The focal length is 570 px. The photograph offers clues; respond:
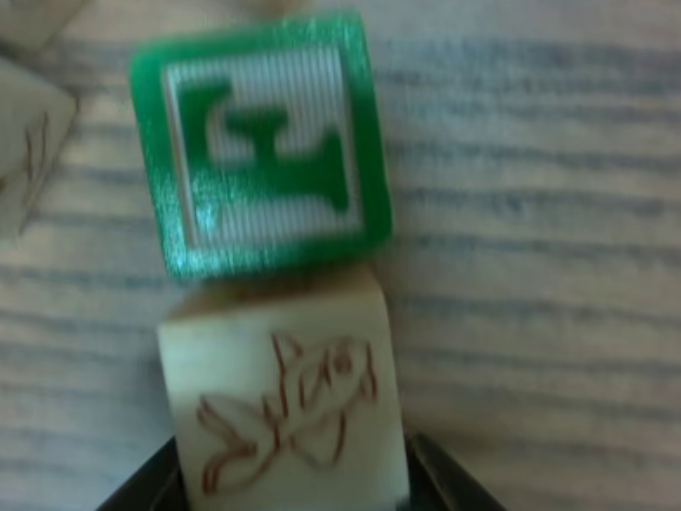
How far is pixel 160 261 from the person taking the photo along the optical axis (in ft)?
0.33

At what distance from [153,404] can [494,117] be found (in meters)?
0.08

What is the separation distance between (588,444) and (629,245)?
0.123 feet

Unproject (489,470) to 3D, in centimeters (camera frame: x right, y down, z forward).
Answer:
(2.8, 4.0, 10.8)

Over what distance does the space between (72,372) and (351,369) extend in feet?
0.20

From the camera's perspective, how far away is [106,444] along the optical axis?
0.343 ft

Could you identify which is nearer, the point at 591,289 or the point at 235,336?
the point at 235,336

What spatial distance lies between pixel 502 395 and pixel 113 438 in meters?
0.07

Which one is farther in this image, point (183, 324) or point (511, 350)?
point (511, 350)

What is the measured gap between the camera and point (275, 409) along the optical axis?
0.07 m

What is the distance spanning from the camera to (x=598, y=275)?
10.4 centimetres

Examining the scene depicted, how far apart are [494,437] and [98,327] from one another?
0.251ft

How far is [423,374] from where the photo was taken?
0.345 feet

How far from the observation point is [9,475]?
0.343ft

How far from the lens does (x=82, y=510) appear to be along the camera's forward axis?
10.6cm

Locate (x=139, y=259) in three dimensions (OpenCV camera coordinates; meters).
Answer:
(-0.036, 0.001, 0.100)

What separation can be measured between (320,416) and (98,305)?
5.2cm

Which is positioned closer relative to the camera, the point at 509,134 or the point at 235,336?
the point at 235,336

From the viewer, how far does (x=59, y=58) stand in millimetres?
95

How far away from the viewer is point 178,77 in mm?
67

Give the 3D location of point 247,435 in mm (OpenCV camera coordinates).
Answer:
(-12, 23, 72)
